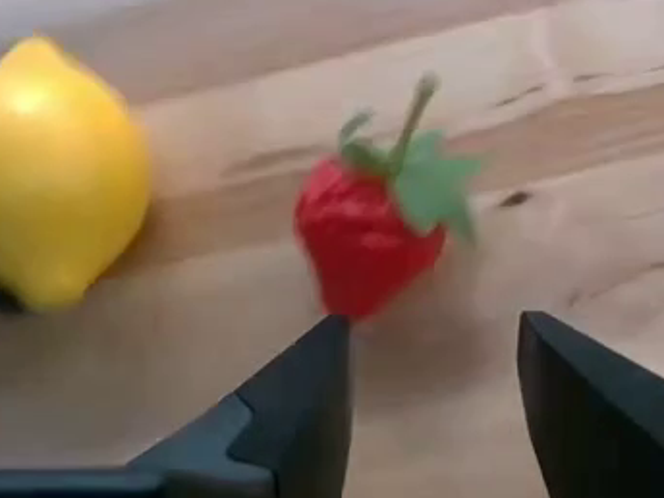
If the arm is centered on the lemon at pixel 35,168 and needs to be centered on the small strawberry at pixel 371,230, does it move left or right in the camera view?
Right
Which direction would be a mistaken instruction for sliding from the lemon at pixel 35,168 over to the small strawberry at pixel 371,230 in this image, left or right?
Left
